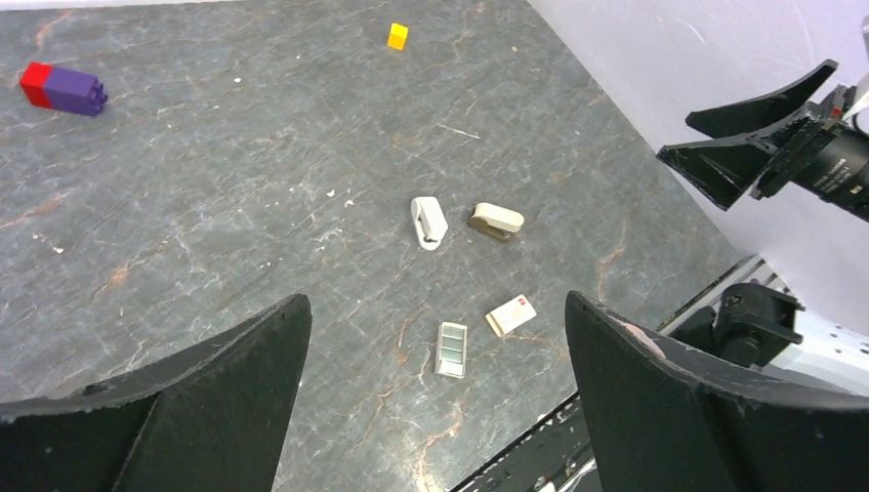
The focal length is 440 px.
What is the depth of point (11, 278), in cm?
38.7
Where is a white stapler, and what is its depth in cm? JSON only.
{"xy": [426, 214], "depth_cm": 52.8}
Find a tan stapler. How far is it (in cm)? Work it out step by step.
Position in the image: (493, 220)
Endpoints: (473, 212), (518, 230)
Size in pixels = √((518 − 473)² + (230 − 212)²) = 48 px
Real size ≈ 6.2 cm
Depth = focal length × real size / size in pixels = 440 × 6.2 / 48 = 56.8 cm
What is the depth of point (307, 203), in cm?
52.1
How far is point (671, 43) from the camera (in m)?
0.762
